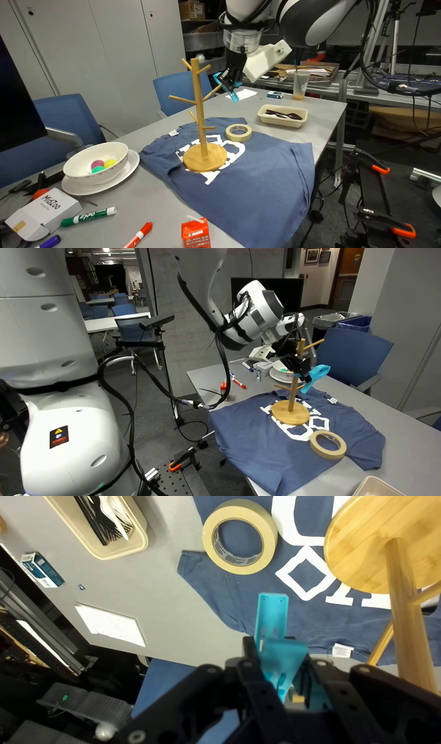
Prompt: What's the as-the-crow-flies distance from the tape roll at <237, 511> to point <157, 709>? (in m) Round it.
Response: 0.3

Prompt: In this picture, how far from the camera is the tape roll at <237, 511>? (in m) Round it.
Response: 0.3

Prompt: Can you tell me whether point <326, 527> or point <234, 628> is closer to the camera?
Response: point <326, 527>

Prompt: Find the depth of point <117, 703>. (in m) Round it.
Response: 2.2

